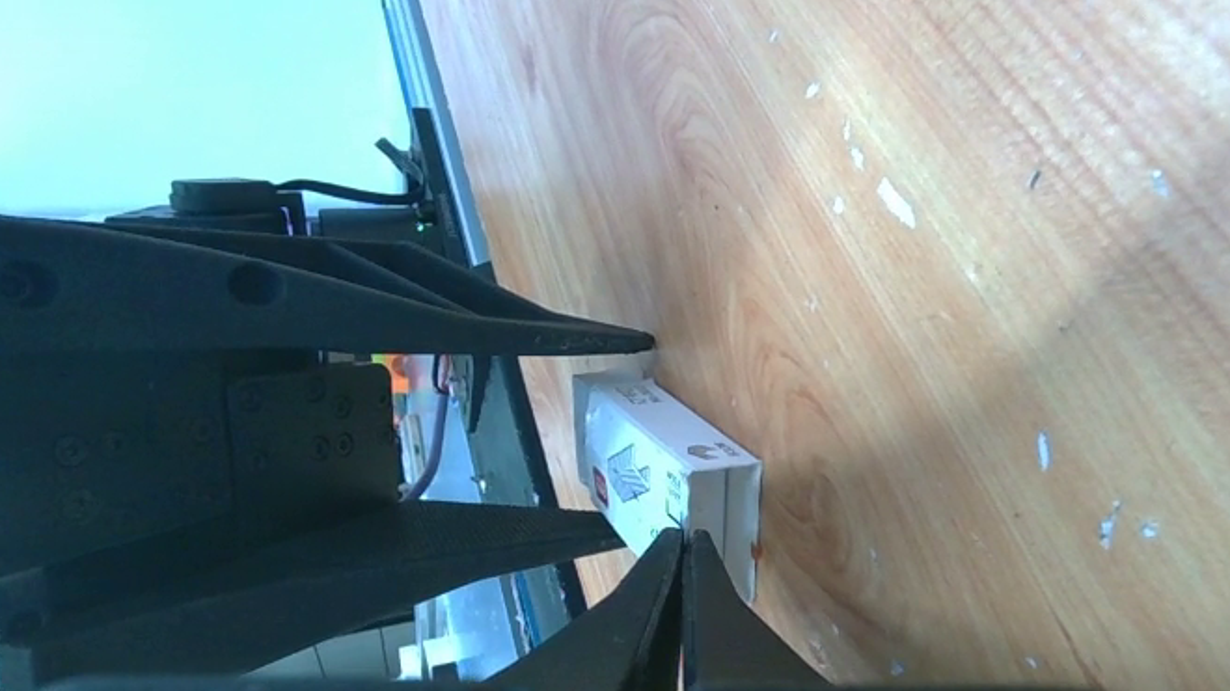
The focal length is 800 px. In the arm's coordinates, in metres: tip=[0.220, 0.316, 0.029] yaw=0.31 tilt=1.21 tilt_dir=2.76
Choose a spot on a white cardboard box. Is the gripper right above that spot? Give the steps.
White cardboard box: at (668, 474)
Going straight down, the gripper lands at: (753, 534)
Gap right in the image ≈ -0.008 m
Gap up in the image ≈ 0.012 m
Image right, in the arm's axes = (cos(yaw), sin(yaw)) = (cos(0.31), sin(0.31)) = (0.952, 0.305)
Image up, in the arm's axes = (-sin(yaw), cos(yaw)) = (-0.305, 0.952)
Move = gap right · image right + gap up · image up = -0.008 · (0.952, 0.305) + 0.012 · (-0.305, 0.952) = (-0.011, 0.009) m
Goal = tip + move = (0.220, 0.316) + (-0.011, 0.009) = (0.209, 0.325) m
Distance to move = √((-0.011)² + 0.009²) = 0.014 m
Lined up (within 0.02 m)? 0.014 < 0.02, so yes
